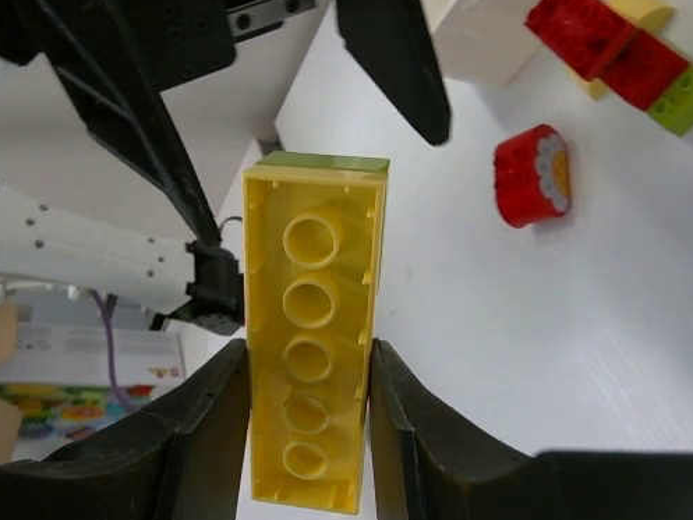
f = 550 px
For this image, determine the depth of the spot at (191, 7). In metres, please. 0.184 m
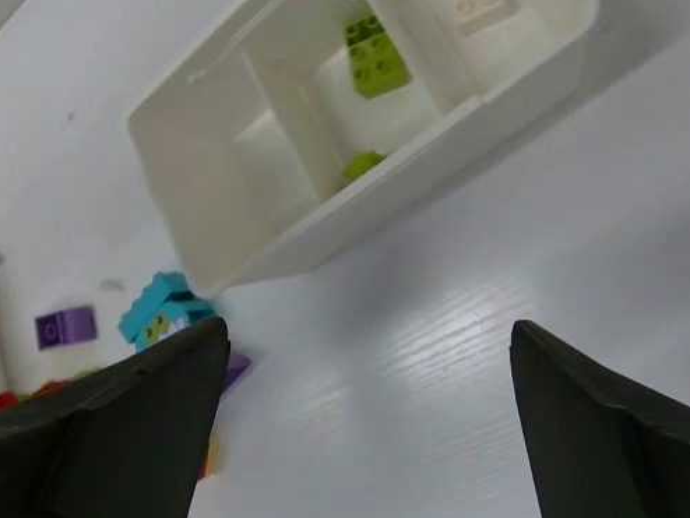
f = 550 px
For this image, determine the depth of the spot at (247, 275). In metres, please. 0.328 m
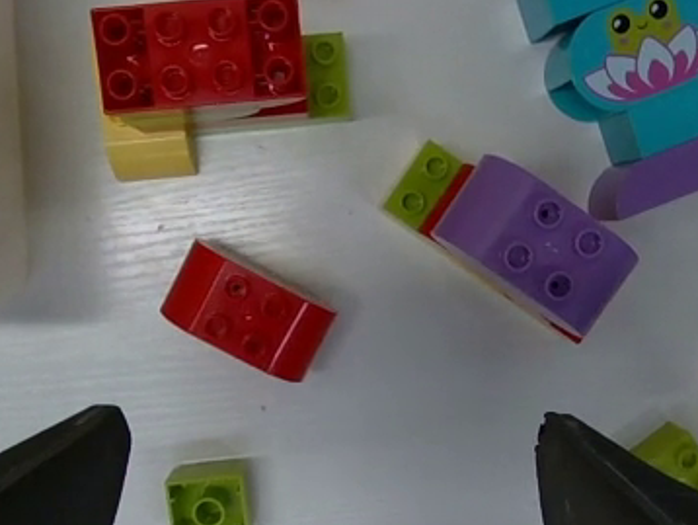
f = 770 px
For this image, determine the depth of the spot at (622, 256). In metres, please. 0.244 m
